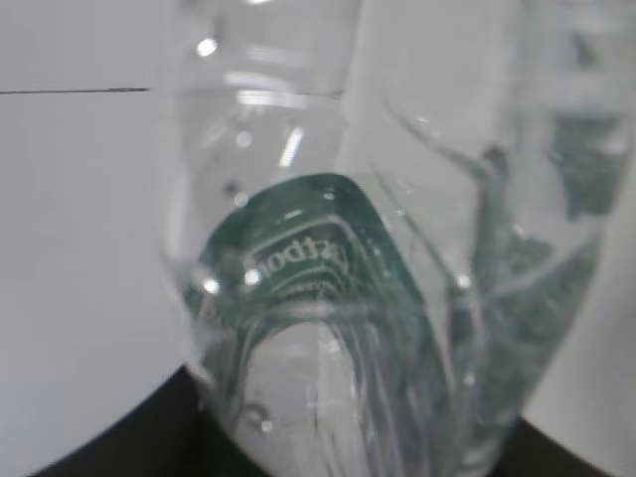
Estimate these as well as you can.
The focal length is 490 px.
Input: How far into the scene is the surface at [478, 459], counting from the camera? A rough figure will do.
Output: About 70 mm
Input: what is distance of the surface at [595, 394] to the camera
A rough figure will do.
Output: About 217 mm
Input: What's the distance to the surface at [498, 461] from the camera position? A rough figure will do.
Output: About 69 mm
Input: Work out how far the surface at [530, 433] is from the camera's viewpoint. A rough figure will do.
Output: About 77 mm
Input: I need the actual distance from the surface at [478, 459] to the surface at [595, 394], not the on-screen one. A rough figure will do.
Output: About 183 mm
Input: Could you estimate how far the surface at [206, 387] is from the camera? A rough figure will do.
Output: About 89 mm
